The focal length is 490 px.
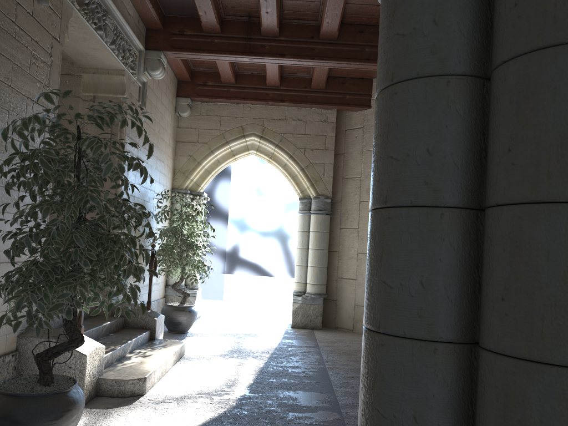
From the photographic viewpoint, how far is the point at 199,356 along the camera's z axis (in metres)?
4.39

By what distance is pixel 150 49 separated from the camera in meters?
4.97

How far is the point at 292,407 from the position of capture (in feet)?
10.1

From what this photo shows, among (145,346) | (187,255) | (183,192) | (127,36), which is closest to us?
(145,346)

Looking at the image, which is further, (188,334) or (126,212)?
(188,334)

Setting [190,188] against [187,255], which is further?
[190,188]

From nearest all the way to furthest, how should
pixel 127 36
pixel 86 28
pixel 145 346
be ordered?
pixel 86 28, pixel 145 346, pixel 127 36

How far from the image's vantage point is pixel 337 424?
2.82 meters

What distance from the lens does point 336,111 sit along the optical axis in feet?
21.6

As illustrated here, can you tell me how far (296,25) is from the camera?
4980 mm

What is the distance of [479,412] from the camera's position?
0.80m

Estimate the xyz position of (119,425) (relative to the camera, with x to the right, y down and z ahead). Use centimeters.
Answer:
(-87, 101, 261)

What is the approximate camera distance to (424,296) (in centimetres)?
85

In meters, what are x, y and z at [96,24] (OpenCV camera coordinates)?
(-1.40, -1.59, 3.68)

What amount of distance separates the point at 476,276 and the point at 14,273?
1864 millimetres

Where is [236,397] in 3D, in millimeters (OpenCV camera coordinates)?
(-316, 1063, 3233)

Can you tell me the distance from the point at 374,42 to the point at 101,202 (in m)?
3.80

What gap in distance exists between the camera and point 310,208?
6.67 metres

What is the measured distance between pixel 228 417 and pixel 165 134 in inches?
161

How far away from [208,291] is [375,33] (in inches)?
348

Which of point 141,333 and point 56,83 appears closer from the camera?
point 56,83

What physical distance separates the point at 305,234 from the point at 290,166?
95cm

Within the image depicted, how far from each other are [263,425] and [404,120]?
2260 millimetres
